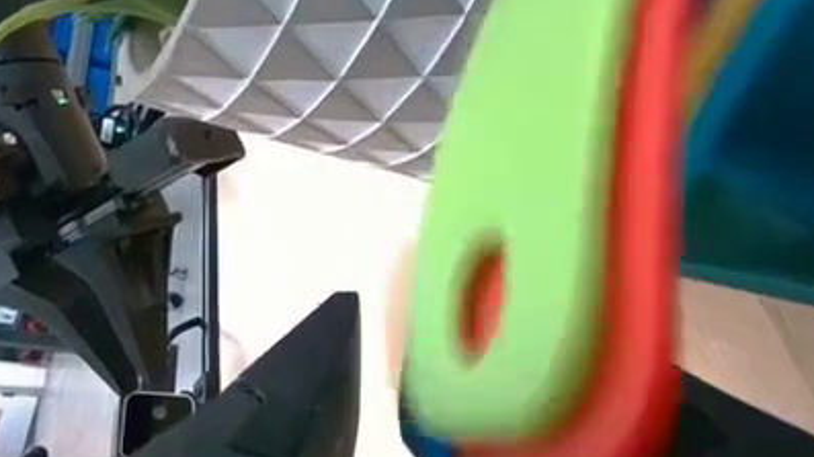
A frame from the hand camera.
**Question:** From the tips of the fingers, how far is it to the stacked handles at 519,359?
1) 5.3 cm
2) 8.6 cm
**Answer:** 1

